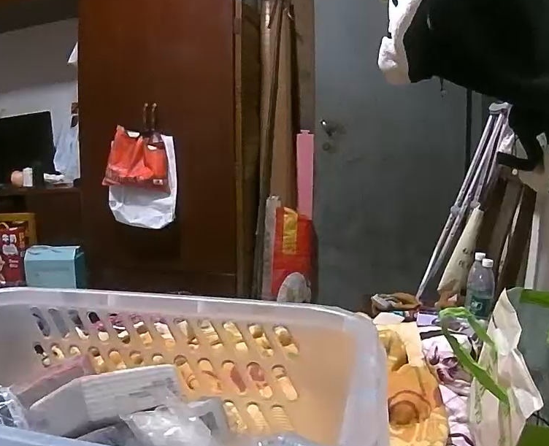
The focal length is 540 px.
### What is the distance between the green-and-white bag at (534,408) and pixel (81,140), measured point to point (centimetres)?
As the crow flies, the green-and-white bag at (534,408) to pixel (81,140) is 239.7 cm.

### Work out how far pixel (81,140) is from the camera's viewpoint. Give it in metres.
Measured from the camera, pixel (81,140) is 2.542 m away.

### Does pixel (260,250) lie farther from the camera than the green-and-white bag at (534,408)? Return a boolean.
True

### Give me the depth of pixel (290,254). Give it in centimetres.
Along the camera's viewing axis, pixel (290,254) is 264.3 cm out.

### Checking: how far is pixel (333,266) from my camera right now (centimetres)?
Along the camera's viewing axis, pixel (333,266) is 274.7 cm out.

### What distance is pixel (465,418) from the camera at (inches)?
Pixel (465,418) appears at a camera distance of 35.5 in.

